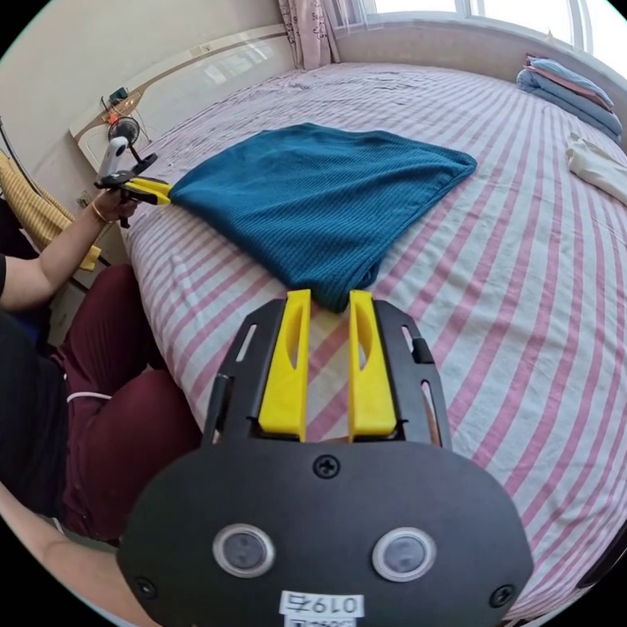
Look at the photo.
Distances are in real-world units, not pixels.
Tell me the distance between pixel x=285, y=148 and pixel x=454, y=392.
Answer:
0.546 meters
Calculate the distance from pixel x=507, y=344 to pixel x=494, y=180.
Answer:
0.293 meters
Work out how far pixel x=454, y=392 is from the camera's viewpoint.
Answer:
0.161 meters
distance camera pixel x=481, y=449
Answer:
0.130 meters
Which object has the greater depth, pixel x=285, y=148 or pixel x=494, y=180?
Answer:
Pixel x=285, y=148
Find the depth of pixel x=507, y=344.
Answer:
0.160 meters
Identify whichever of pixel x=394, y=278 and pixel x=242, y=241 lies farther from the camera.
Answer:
Pixel x=242, y=241
